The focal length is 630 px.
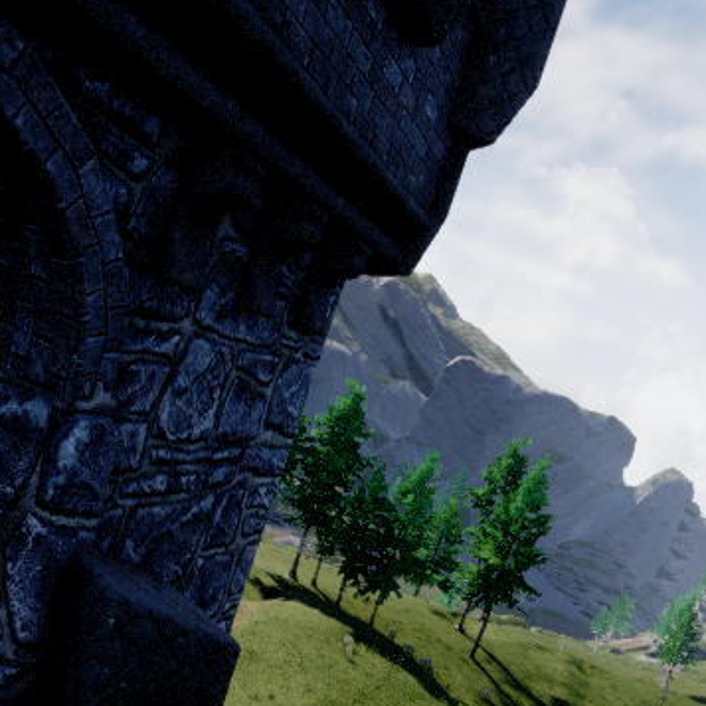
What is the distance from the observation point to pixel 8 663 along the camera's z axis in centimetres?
327

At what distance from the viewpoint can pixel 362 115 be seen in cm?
453

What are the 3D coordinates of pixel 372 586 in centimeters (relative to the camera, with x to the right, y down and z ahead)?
(82, 1320, 3566)

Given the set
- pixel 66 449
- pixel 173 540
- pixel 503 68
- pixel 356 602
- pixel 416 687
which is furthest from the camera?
pixel 356 602

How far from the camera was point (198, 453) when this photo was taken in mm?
4756

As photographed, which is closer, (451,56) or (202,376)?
(202,376)

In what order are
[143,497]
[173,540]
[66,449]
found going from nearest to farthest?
1. [66,449]
2. [143,497]
3. [173,540]

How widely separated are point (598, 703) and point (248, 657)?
85.3ft

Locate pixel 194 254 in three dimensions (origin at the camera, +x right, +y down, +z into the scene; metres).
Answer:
(-0.99, -0.59, 3.78)

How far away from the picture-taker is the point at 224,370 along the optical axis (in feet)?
15.6

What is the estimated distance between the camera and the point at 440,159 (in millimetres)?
6224

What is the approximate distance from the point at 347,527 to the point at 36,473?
113ft

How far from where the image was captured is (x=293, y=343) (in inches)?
224

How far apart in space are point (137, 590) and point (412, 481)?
33872 mm

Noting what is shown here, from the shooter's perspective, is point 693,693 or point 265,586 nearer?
point 265,586

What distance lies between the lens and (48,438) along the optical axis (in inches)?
130

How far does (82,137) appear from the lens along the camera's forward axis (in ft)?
9.34

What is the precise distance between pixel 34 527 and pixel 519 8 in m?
5.93

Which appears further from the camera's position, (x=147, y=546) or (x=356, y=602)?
(x=356, y=602)

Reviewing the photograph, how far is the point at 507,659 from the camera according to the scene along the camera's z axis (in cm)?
4227

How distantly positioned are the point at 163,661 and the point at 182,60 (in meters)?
3.26

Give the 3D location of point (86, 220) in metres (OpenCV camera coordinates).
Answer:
(-1.34, -0.66, 3.00)

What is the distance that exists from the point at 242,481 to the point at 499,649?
4342 cm
